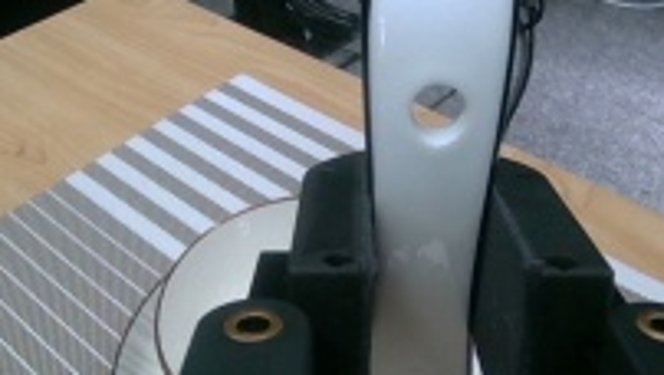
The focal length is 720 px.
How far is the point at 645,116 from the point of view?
4.845ft

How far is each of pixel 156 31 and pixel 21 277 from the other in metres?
0.258

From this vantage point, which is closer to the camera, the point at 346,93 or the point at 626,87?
the point at 346,93

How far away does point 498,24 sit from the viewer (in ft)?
0.281

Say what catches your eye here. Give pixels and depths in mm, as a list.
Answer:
- white ceramic spoon (438, 70): 86 mm

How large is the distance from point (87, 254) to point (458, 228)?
33.9 cm

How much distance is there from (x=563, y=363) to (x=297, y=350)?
1.18 inches

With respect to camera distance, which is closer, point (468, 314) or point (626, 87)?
point (468, 314)

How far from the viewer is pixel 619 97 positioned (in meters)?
1.533

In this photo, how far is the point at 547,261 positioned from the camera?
0.076m

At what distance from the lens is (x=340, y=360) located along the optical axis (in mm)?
77

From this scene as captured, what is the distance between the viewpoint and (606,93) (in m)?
1.542

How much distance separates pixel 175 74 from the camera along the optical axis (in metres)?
0.526

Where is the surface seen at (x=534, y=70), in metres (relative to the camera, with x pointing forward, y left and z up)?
(1.622, -0.464, 0.267)

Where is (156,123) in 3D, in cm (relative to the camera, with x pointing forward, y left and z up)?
(48.3, 11.7, 4.3)

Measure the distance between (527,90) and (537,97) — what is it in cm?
3.2

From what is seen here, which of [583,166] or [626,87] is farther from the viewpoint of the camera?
[626,87]

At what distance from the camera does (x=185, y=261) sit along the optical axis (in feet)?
0.950
